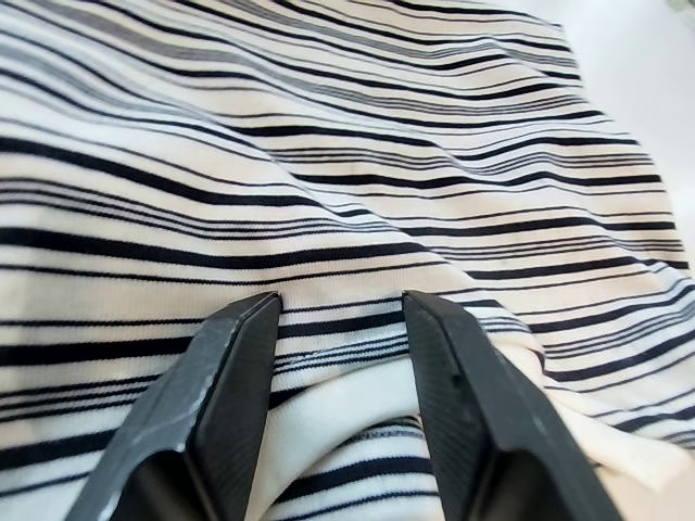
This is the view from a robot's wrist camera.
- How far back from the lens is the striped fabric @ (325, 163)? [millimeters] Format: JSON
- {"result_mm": 128}
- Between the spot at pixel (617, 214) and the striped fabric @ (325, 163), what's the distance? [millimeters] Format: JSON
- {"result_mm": 146}
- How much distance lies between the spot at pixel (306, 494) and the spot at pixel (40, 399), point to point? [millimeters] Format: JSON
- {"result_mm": 65}
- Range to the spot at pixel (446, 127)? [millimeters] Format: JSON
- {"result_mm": 159}
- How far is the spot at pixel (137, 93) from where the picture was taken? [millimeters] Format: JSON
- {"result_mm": 111}
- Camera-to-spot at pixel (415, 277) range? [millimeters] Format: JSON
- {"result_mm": 111}
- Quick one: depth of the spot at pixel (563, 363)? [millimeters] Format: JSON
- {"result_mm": 125}
